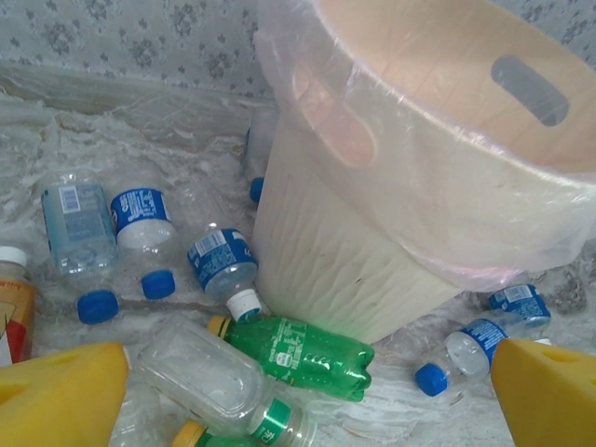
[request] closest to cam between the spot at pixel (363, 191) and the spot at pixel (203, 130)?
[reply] the spot at pixel (363, 191)
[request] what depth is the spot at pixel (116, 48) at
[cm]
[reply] about 55.9 centimetres
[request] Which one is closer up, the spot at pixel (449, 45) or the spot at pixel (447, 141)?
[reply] the spot at pixel (447, 141)
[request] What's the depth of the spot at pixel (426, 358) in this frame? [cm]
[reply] about 43.7 centimetres
